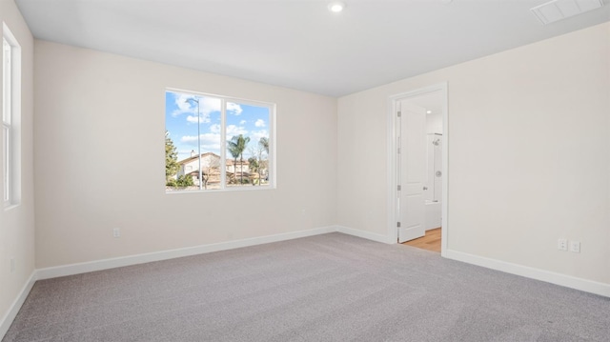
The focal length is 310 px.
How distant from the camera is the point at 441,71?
4.11m

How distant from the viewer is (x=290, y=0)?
2.46 metres

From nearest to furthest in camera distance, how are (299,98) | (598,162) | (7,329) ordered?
(7,329) < (598,162) < (299,98)

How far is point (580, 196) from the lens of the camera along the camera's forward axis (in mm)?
2984

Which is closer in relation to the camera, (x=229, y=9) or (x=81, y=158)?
(x=229, y=9)

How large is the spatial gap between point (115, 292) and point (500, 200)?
4.18 meters

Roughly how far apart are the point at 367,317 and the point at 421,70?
3244mm

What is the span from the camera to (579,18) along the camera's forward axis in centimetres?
274

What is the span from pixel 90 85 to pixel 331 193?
3.96 m

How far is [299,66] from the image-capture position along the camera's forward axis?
4.02 meters

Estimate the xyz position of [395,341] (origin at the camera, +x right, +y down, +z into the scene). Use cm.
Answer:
(62, 117, 210)

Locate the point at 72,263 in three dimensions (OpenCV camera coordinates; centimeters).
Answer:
(-255, 102, 337)

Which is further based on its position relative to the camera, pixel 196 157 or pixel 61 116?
pixel 196 157

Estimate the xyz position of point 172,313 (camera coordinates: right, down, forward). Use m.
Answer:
(-1.08, 1.16, 2.48)

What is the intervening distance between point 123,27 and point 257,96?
2.13 metres

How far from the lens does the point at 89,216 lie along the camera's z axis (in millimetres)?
3455

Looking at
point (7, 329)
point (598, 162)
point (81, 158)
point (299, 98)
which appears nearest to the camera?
point (7, 329)

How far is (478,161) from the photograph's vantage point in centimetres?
374

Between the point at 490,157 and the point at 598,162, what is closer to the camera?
the point at 598,162

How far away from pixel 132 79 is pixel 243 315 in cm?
305

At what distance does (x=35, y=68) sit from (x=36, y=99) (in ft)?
1.07

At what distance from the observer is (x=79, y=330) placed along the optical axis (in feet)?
7.30

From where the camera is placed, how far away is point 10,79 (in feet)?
8.71
